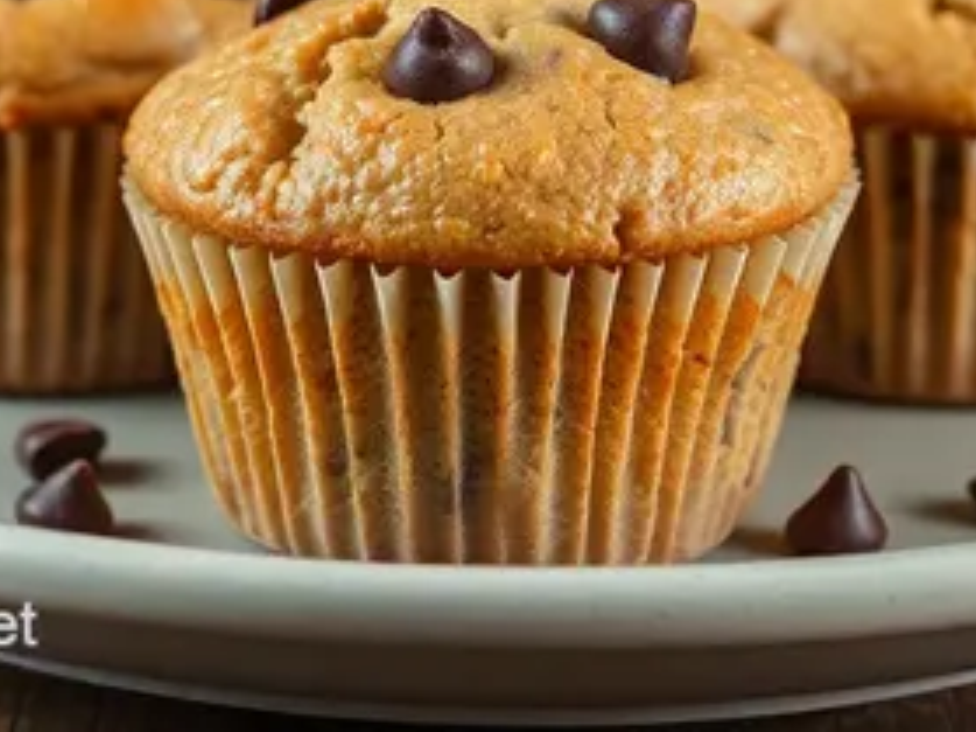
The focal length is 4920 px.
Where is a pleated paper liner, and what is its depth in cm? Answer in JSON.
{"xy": [484, 397], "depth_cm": 51.5}
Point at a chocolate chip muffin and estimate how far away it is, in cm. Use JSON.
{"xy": [484, 253], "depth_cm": 50.1}
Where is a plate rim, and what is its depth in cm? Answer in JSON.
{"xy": [477, 586], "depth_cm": 47.4}
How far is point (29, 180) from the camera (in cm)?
58.6
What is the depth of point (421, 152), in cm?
50.5
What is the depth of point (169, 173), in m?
0.52
